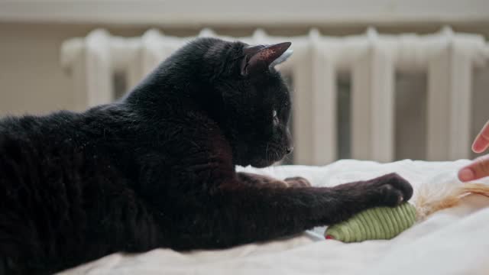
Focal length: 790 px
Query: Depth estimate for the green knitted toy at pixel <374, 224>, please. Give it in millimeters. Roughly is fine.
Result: 899 mm
